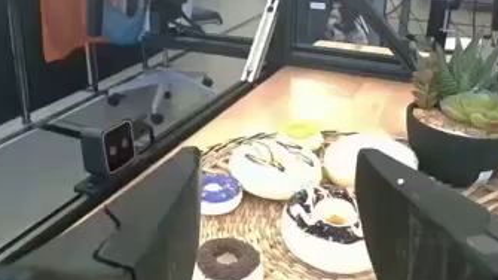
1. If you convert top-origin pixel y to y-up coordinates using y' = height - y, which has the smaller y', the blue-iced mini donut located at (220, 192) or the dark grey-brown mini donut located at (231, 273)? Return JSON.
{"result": "the dark grey-brown mini donut"}
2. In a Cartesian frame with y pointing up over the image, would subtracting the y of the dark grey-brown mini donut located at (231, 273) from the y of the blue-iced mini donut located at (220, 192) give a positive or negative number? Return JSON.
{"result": "positive"}
